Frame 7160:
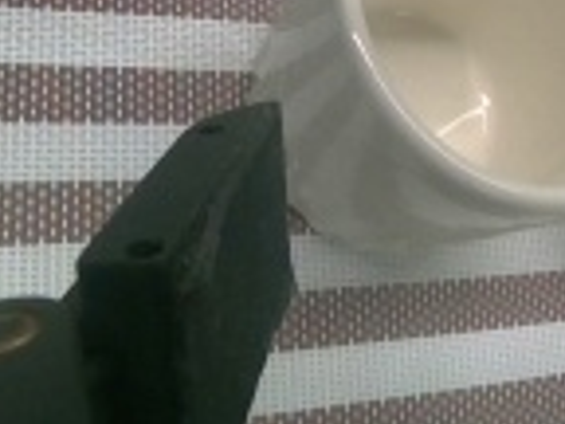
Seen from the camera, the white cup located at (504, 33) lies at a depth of 6.7 inches.
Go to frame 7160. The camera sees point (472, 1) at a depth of 6.7 inches.
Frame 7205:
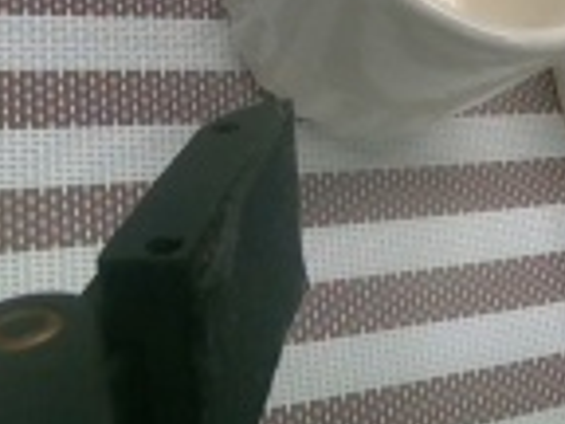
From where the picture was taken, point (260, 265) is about 3.6 inches away.
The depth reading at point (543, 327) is 7.5 inches.
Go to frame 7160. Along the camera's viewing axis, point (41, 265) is 6.5 inches out.
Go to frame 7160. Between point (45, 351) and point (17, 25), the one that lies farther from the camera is point (17, 25).
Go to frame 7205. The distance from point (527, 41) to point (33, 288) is 3.9 inches.
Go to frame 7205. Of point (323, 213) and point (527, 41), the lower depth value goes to point (527, 41).
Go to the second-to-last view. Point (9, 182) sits 6.5 inches from the camera.
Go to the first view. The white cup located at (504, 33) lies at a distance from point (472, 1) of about 0.4 inches.
